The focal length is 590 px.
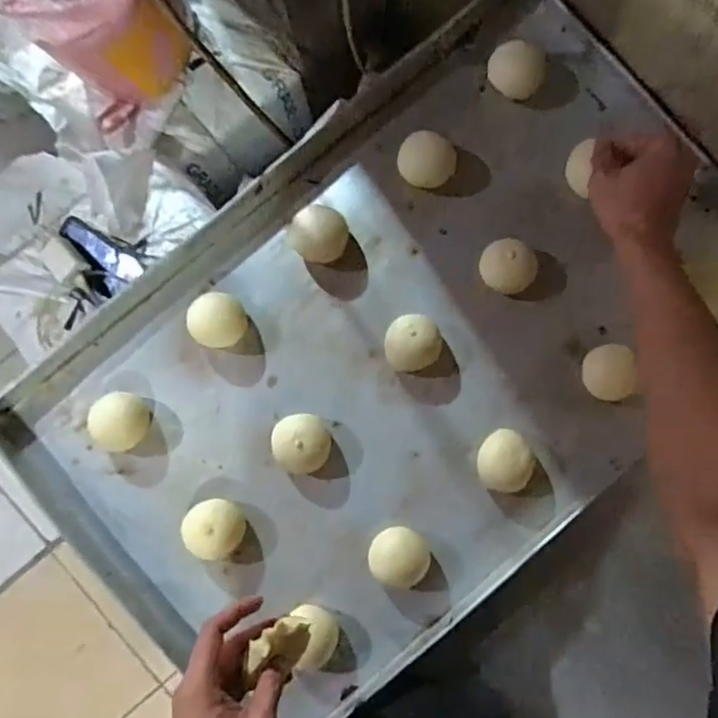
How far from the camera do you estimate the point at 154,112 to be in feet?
2.846

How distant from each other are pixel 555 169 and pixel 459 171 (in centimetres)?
11.3

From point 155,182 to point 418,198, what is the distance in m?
0.386

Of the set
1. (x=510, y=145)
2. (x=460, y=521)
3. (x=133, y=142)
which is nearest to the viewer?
(x=460, y=521)

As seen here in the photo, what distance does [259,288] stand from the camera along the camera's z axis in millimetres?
599

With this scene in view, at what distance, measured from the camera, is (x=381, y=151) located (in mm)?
606

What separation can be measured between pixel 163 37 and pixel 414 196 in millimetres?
469

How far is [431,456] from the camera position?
1.888 feet

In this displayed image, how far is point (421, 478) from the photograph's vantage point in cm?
57.3

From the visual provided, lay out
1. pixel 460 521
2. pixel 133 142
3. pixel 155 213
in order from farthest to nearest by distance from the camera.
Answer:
pixel 133 142 > pixel 155 213 > pixel 460 521

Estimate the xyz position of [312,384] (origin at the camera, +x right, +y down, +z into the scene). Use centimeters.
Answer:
(-4.5, 2.7, 59.4)

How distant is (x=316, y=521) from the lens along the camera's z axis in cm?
57.0

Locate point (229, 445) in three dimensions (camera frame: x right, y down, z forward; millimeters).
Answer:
(-127, 88, 593)

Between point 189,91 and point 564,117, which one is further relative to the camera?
point 189,91

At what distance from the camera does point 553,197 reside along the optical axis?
1.987ft

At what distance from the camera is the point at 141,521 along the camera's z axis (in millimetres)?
599

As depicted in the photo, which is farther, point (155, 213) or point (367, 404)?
point (155, 213)

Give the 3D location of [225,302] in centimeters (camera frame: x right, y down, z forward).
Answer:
(-12.8, -5.2, 59.1)

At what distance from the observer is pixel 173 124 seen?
2.849 ft

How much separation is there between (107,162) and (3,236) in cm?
19.4

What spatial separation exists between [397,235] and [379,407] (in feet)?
0.571

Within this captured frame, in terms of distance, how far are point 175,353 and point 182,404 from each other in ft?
0.168

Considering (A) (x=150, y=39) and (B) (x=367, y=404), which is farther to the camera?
(A) (x=150, y=39)
